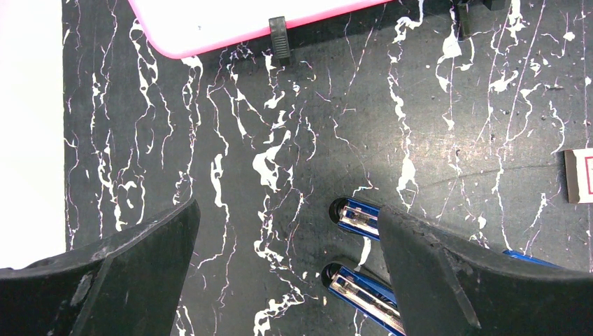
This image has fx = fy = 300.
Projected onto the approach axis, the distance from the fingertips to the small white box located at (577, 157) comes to 0.062 m.
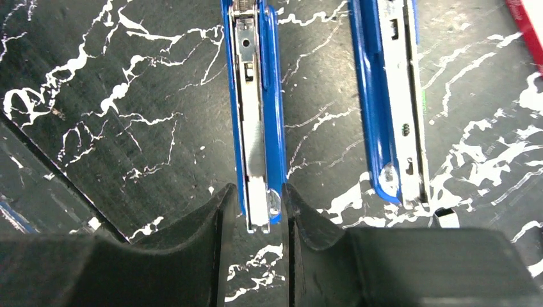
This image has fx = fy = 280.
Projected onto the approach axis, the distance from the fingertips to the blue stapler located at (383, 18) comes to 0.062 m.
